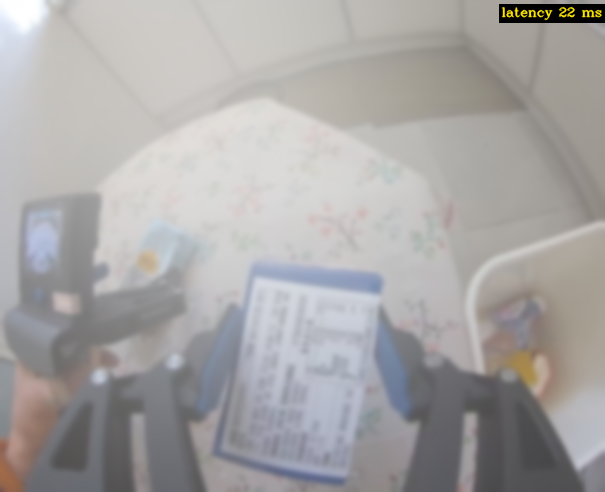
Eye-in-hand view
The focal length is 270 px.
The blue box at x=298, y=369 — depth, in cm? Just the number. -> 9.4
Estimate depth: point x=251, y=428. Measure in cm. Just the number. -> 8.6
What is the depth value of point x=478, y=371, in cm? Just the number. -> 14.4
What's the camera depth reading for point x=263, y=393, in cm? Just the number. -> 9.2
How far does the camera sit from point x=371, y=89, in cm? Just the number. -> 65.8
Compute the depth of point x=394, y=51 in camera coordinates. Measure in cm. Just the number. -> 69.9
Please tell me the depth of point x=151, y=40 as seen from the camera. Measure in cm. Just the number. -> 56.4
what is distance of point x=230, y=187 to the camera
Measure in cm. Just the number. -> 29.0
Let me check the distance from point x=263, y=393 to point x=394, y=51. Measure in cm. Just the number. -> 99.3
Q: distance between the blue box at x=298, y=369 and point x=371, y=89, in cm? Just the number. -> 77.4
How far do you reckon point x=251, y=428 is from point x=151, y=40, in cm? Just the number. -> 97.4
